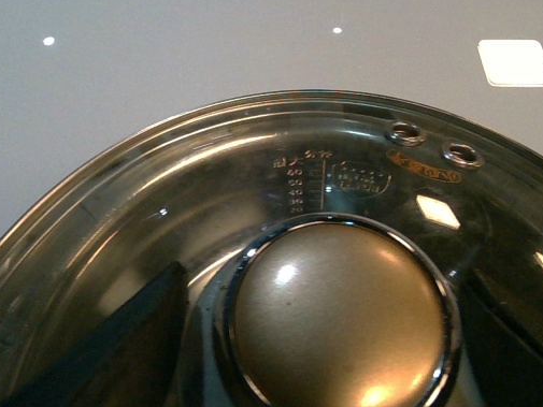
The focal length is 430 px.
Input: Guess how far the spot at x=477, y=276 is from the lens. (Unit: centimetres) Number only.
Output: 8.9
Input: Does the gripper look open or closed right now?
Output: Open, fingers apart
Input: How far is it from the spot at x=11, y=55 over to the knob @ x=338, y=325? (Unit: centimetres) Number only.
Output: 50.3
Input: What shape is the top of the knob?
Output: The top of the knob is round and slightly domed.
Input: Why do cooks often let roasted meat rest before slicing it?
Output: To keep it juicy
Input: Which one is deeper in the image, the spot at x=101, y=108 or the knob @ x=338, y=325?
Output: spot at x=101, y=108
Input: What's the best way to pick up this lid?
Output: Lift it by the knob
